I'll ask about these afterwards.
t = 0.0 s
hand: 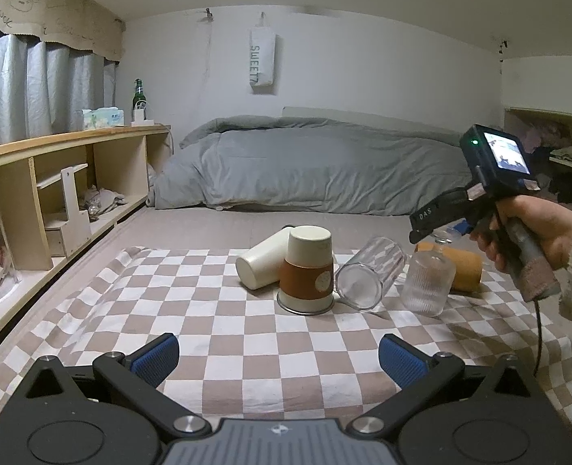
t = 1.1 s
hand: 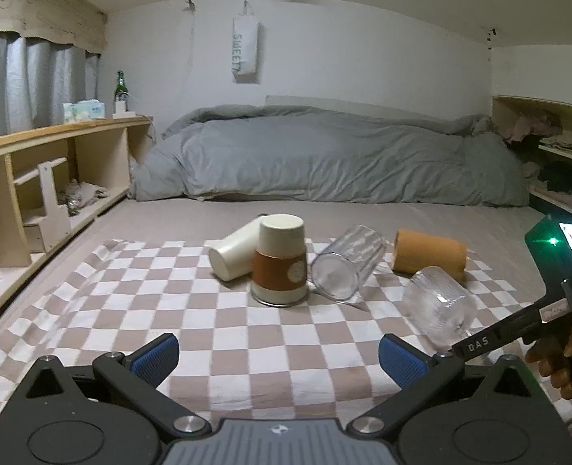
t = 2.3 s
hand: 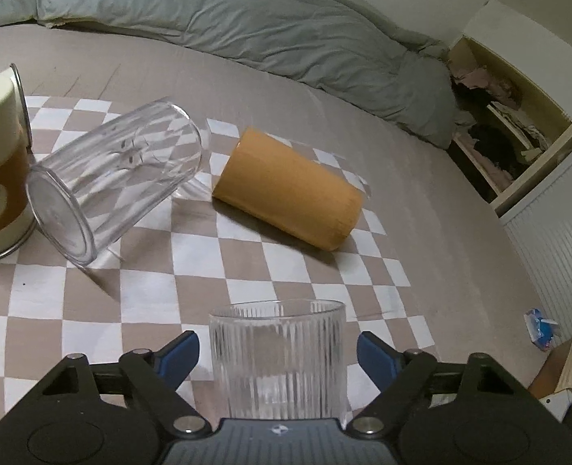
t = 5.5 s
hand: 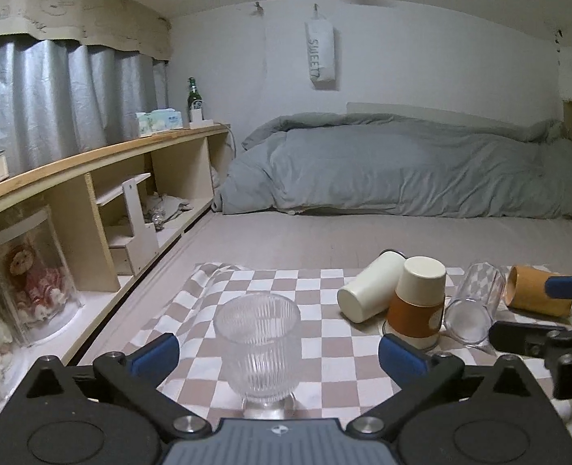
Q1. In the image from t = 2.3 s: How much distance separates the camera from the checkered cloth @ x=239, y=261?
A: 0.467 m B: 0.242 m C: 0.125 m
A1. B

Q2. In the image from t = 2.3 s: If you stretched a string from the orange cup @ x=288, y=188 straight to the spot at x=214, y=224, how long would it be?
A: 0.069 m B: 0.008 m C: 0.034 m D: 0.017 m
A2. A

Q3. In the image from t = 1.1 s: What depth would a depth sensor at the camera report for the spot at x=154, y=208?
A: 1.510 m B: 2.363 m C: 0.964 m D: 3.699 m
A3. C

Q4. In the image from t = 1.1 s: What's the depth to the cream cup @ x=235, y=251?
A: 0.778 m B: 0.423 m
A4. B

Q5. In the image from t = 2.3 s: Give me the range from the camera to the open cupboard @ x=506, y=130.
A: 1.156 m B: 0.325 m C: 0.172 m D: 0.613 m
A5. A

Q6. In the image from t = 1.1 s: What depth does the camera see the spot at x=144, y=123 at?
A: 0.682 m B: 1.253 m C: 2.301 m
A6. B

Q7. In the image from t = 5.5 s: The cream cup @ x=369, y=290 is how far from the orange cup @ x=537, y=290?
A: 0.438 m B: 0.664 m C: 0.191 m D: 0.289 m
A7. D

